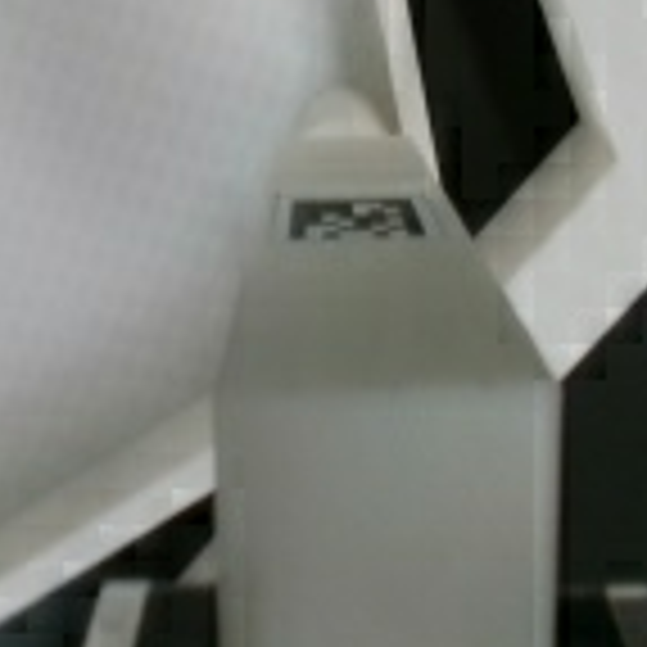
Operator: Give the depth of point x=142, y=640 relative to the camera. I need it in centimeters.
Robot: 8.2 centimeters
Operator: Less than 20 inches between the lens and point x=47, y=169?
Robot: Yes
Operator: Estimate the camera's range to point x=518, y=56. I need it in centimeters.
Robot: 19.7 centimeters
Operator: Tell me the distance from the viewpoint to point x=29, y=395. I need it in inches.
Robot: 8.4 inches
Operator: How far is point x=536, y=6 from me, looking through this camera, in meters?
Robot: 0.194 meters
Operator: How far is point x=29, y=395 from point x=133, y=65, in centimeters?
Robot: 6.5 centimeters
